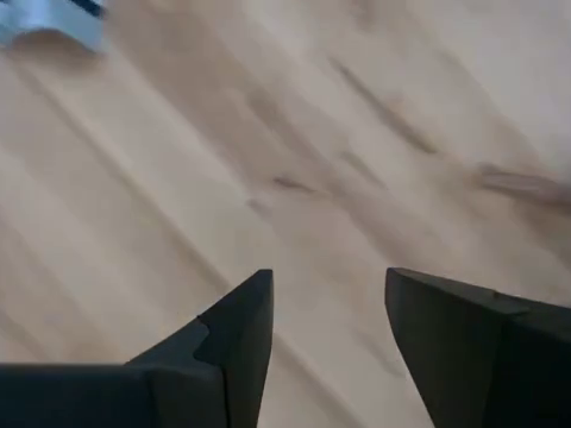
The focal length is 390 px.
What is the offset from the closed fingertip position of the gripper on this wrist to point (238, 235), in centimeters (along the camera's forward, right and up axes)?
(14.5, -4.3, 0.5)

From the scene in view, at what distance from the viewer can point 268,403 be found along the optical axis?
0.255m

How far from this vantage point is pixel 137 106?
0.249 m

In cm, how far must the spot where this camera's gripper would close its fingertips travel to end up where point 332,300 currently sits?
15.6

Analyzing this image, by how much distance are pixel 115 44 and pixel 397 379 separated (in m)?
0.290

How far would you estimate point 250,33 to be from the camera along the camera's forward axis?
25.6 centimetres

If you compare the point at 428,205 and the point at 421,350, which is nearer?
the point at 421,350

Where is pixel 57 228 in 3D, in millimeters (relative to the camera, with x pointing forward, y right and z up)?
(243, -143, -9)

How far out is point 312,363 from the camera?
0.257 meters

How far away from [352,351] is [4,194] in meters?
0.245

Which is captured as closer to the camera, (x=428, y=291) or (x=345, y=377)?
(x=428, y=291)

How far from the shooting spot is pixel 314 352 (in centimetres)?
25.7

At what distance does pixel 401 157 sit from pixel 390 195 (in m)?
0.027

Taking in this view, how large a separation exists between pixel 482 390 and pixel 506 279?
0.242 metres

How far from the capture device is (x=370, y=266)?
26.1cm

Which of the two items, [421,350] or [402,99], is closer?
[421,350]

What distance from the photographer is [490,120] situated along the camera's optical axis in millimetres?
270

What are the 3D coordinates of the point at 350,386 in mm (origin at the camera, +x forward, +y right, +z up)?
(259, 44, -118)

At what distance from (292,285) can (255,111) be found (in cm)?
11.8

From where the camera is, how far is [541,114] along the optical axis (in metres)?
0.273

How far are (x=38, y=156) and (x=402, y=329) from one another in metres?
0.245

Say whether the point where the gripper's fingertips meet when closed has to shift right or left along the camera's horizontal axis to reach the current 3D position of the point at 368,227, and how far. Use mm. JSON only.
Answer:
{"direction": "right", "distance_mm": 44}

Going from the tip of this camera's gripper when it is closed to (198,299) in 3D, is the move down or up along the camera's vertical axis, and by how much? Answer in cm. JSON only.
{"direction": "down", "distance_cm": 3.6}

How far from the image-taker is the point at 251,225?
0.255 meters

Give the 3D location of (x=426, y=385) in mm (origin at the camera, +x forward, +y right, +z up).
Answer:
(83, 31, -38)
